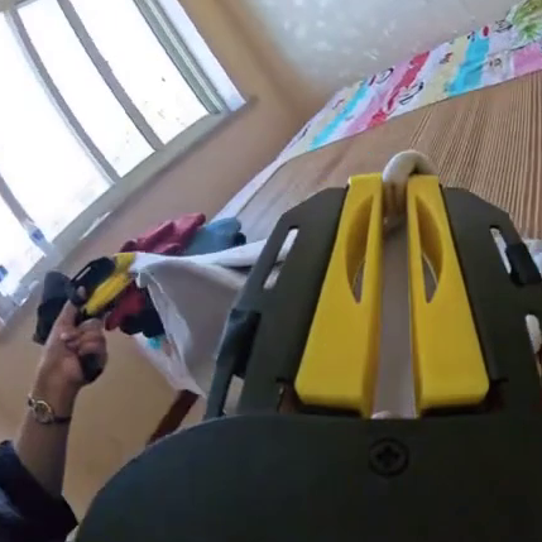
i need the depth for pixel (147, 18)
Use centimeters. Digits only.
193.3
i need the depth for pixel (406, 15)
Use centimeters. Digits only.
135.0
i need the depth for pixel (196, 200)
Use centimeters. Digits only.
200.0
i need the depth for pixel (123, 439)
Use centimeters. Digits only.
169.9
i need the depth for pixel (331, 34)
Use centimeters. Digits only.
170.0
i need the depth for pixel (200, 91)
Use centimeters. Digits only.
218.5
